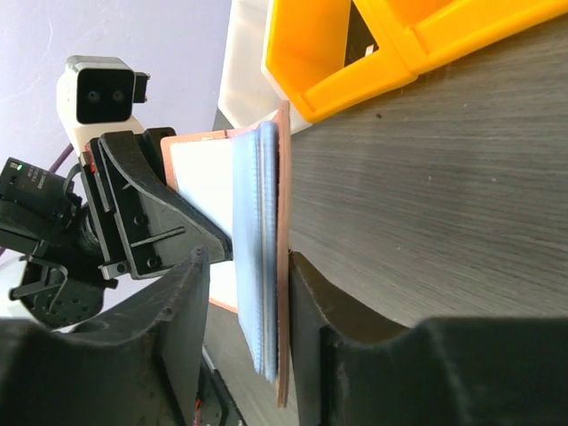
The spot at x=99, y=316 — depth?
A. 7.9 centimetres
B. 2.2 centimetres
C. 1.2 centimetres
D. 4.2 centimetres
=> A
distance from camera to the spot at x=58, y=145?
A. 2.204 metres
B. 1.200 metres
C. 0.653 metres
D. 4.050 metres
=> C
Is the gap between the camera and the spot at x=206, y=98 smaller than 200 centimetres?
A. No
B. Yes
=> B
